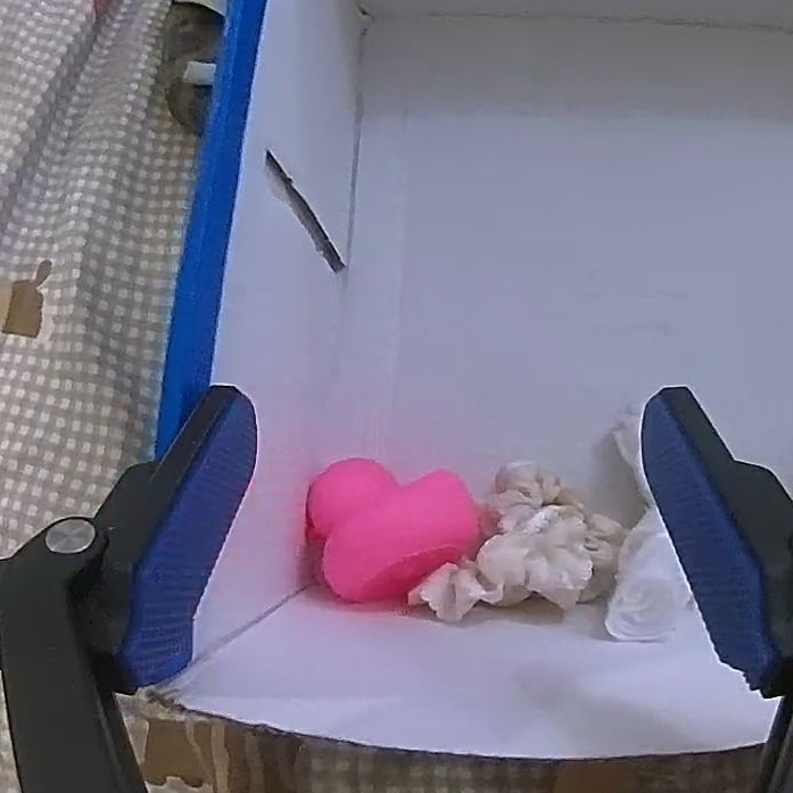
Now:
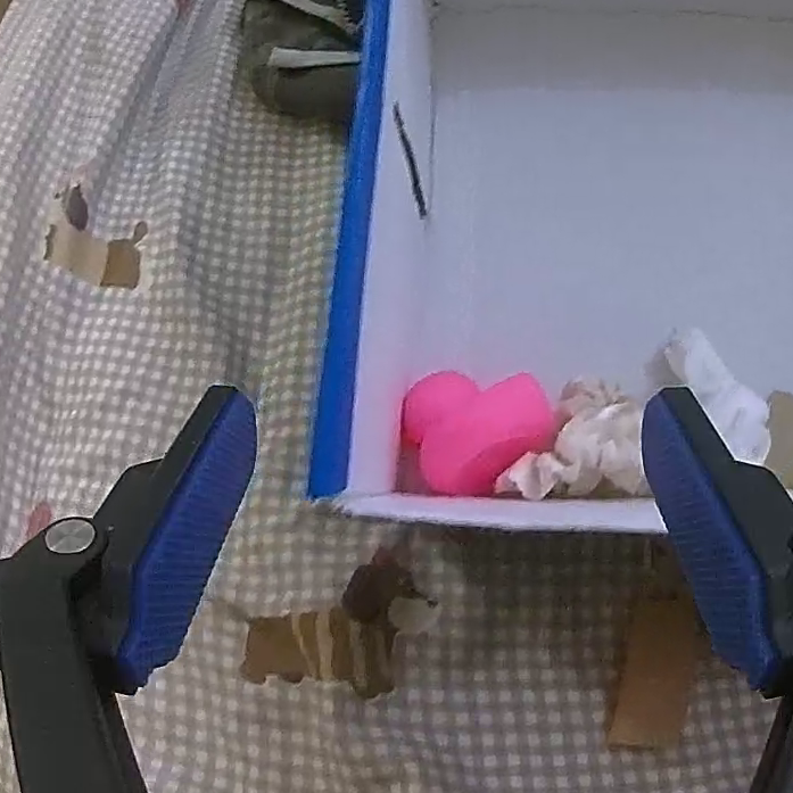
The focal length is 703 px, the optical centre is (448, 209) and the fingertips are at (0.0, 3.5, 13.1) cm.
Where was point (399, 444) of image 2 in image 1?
[304, 538]
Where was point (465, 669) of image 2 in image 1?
[377, 785]
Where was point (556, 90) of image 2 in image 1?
[500, 111]
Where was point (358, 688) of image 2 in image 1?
out of view
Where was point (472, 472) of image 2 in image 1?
[381, 585]
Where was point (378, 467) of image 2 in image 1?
[275, 566]
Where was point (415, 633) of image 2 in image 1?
[321, 747]
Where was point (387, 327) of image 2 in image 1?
[286, 401]
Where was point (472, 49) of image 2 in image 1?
[405, 63]
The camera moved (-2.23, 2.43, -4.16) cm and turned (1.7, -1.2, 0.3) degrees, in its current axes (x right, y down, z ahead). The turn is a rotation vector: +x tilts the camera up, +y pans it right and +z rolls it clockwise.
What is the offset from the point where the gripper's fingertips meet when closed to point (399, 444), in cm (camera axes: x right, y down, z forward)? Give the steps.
Match in image 1: (304, 538)
Lens distortion: too large to triangulate
Depth by eye ~ 22.4 cm
Right of the camera ~ -1.6 cm
Down from the camera ~ 7.8 cm
Offset = (right, down, depth) - fingertips = (-1.6, 7.8, 22.4) - (0.0, 3.5, 13.1) = (-1.6, 4.3, 9.3) cm
Would the fingertips close on that exact spot? no
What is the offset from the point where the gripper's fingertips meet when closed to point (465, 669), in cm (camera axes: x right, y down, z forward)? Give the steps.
Match in image 1: (377, 785)
Lens distortion: too large to triangulate
Depth by eye ~ 18.7 cm
Right of the camera ~ 0.5 cm
Down from the camera ~ 14.5 cm
Offset = (right, down, depth) - fingertips = (0.5, 14.5, 18.7) - (0.0, 3.5, 13.1) = (0.5, 11.0, 5.6) cm
Would the fingertips close on that exact spot? no
